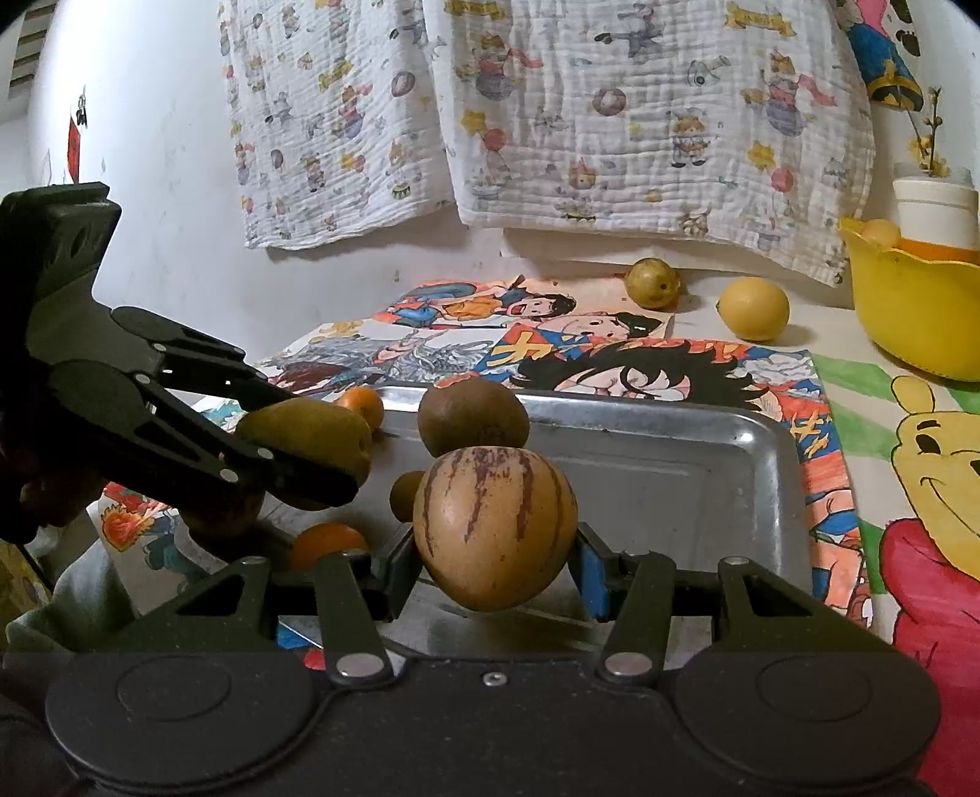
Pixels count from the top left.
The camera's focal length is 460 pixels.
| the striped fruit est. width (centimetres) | 4 |
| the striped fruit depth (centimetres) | 11 |
